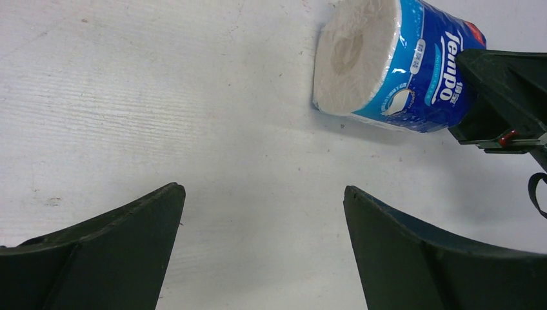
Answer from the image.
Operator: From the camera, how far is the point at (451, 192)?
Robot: 37.1 cm
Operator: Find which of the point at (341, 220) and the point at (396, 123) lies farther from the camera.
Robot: the point at (341, 220)
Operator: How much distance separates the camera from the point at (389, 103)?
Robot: 21.0 cm
